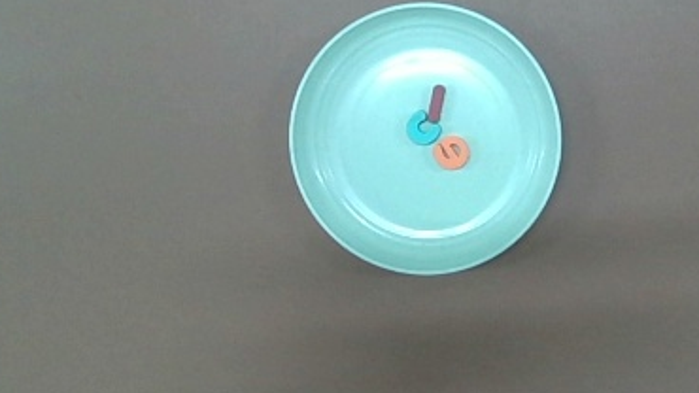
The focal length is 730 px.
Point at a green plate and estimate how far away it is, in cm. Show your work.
Position in the image: (361, 182)
Edge pixels: (289, 138), (562, 138)
Size in pixels = 562 - 289 = 273 px
Physical size: about 19.7 cm
Distance from the camera = focal length * physical size / size in pixels = 730 * 19.7 / 273 = 52.7 cm
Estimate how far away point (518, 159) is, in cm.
54.3
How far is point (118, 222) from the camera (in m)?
0.568
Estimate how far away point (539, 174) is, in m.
0.538
